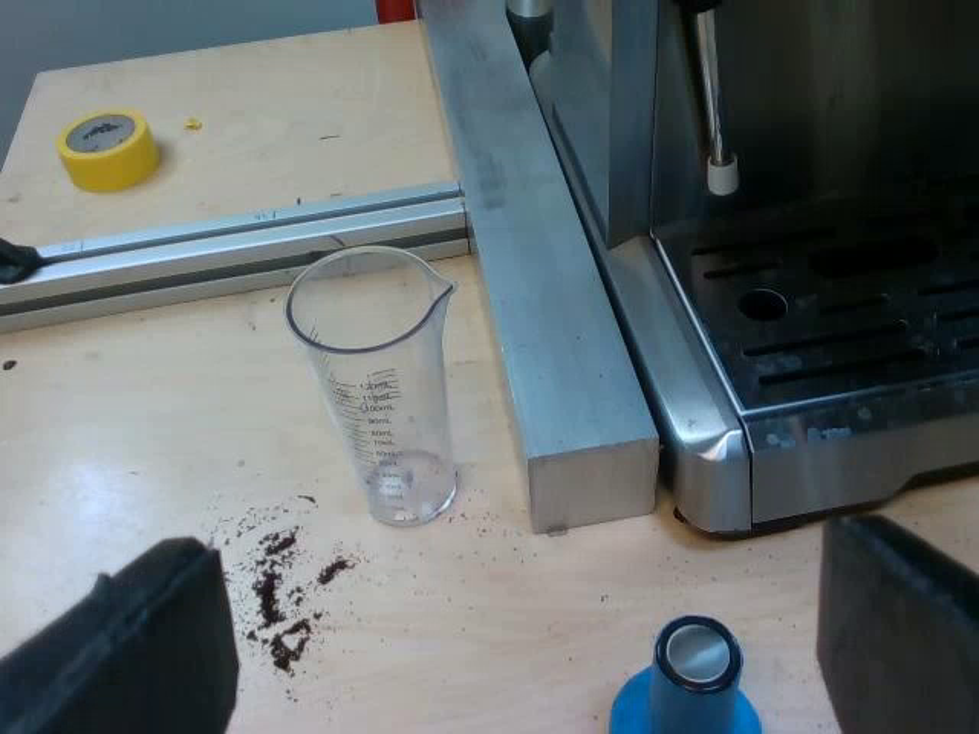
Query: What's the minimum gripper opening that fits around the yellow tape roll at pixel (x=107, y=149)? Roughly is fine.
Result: 54 mm
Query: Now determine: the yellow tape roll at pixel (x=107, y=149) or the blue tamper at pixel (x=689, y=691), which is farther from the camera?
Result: the yellow tape roll
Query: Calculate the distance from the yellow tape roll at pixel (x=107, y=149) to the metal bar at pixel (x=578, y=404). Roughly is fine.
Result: 366 mm
